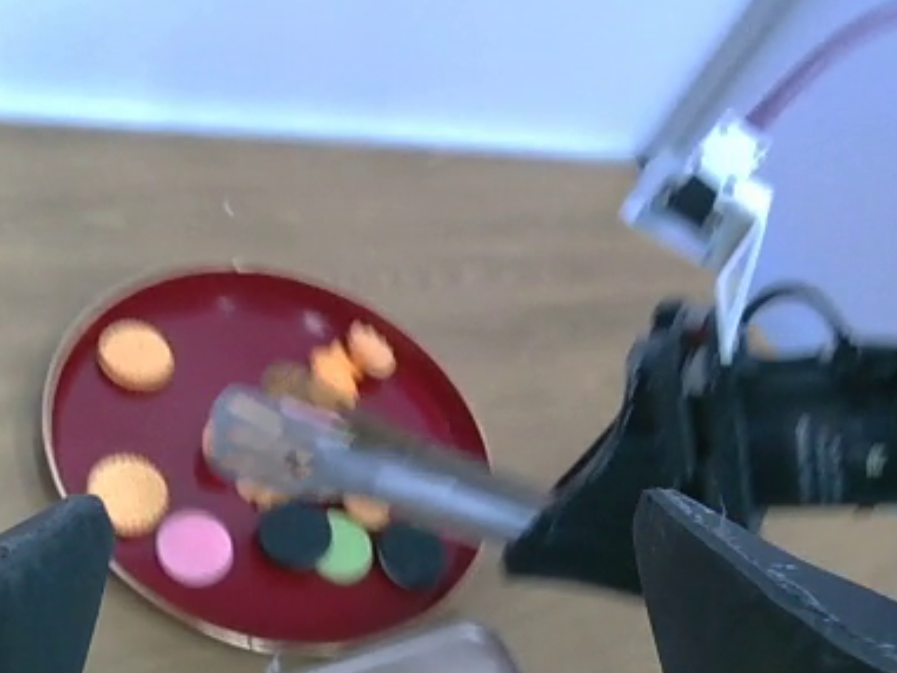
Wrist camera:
From the camera's view, the pink cookie near x=196, y=551 is on which side of the plain orange cookie near x=368, y=347: right or left? -> Left
On a mirror-reversed display of this view, which side of the pink cookie near x=196, y=551 would the plain orange cookie near x=368, y=347 show up on, left or right? -> Left
